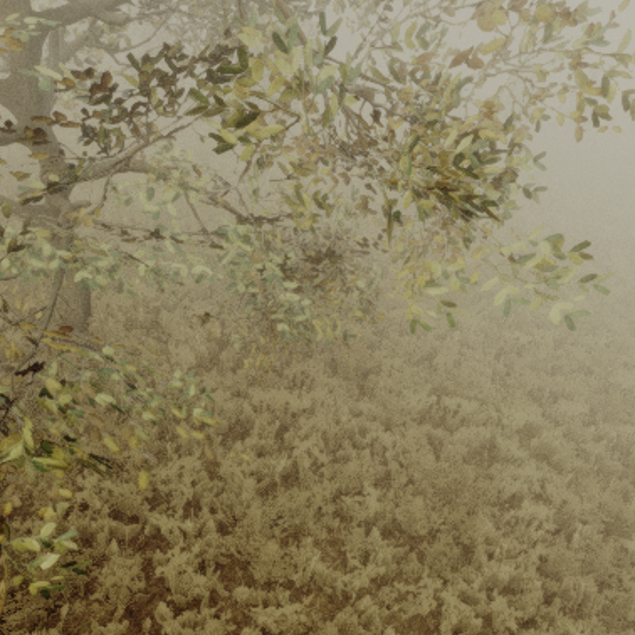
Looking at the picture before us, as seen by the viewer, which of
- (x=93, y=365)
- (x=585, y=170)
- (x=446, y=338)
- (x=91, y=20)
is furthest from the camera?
(x=585, y=170)

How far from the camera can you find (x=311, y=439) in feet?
25.3

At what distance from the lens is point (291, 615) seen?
16.8 feet

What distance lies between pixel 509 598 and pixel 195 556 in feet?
12.1

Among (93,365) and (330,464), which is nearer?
(330,464)

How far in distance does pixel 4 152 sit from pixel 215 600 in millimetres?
12501

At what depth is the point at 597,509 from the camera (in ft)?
23.1

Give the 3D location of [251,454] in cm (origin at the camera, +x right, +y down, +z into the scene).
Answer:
(-88, 187, 722)

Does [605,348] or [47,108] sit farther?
[605,348]

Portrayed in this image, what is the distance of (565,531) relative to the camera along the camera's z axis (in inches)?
281

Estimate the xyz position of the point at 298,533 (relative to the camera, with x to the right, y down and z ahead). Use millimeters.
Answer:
(-225, 2700, 6579)

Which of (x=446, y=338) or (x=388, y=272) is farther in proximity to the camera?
(x=388, y=272)

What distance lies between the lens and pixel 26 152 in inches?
564

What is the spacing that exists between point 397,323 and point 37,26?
732 centimetres

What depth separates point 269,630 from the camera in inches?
218

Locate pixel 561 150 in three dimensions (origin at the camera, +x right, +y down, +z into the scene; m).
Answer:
(12.40, -8.35, 26.95)

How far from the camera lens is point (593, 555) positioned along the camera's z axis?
21.6 feet

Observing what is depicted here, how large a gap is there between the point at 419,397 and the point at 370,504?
2133mm

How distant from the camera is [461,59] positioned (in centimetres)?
470

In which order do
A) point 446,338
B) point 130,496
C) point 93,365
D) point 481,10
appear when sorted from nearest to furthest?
point 481,10 → point 130,496 → point 93,365 → point 446,338

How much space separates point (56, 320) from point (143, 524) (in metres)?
4.31

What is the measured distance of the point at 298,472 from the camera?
738 cm

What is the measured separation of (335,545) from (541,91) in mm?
5361
